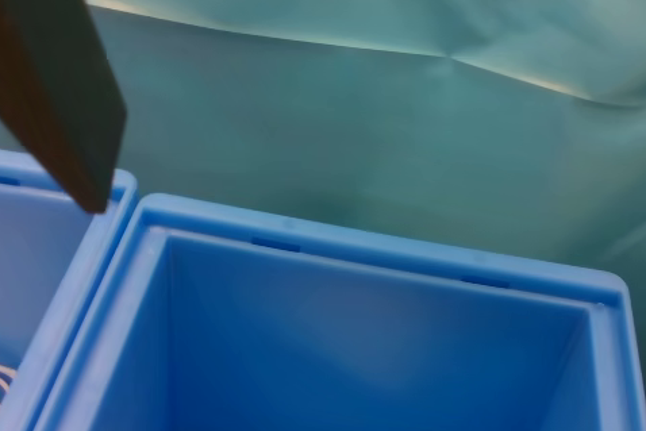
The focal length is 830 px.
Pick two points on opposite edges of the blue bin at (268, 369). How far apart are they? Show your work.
True size: about 15.7 cm
Edge pixels: (64, 364), (637, 364)
Size in pixels = 637 - 64 = 573 px
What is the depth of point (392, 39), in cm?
37.6
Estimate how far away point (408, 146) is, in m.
0.417
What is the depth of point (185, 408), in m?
0.317
